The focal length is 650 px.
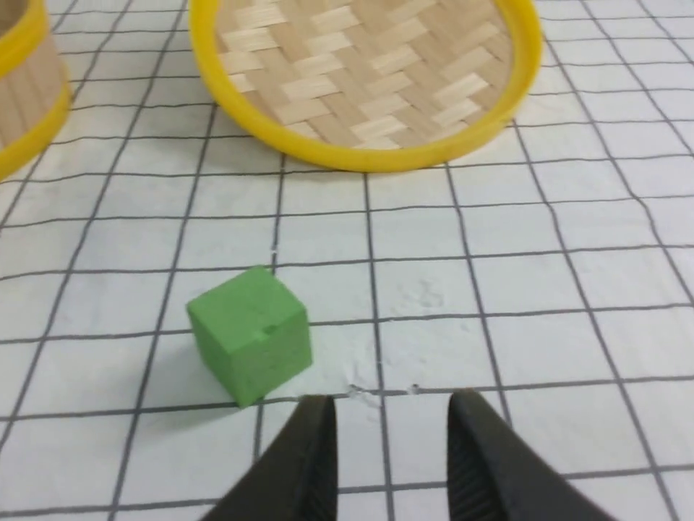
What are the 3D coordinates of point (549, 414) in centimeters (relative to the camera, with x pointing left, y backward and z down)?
(-7.6, -24.6, 5.8)

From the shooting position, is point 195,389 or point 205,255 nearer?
point 195,389

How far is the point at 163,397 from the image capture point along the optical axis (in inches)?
10.00

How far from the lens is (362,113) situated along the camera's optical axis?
39.3 centimetres

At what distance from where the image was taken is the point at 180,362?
267 mm

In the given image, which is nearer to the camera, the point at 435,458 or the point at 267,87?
the point at 435,458

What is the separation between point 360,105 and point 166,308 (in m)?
0.180

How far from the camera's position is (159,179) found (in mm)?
363

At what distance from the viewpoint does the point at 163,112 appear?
1.375 ft

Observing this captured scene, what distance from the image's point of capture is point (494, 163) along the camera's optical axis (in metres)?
0.370

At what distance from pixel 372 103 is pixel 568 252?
0.155m

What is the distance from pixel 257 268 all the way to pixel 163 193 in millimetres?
125

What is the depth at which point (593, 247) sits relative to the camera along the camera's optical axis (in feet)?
1.033

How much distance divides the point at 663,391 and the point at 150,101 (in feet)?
1.121

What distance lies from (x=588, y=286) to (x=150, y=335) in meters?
0.193

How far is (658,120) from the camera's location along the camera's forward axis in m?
0.402

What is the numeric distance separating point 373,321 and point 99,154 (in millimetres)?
204

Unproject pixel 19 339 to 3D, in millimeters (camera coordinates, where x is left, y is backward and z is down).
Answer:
(138, -278, 33)

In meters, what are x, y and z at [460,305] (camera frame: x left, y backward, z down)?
(-0.050, -0.288, 0.020)

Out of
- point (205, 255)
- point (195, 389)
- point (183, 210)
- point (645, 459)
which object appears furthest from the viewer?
point (183, 210)

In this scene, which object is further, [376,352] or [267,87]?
[267,87]

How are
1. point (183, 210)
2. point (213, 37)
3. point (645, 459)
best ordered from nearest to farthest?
point (645, 459) → point (183, 210) → point (213, 37)

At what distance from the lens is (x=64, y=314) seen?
0.946 feet
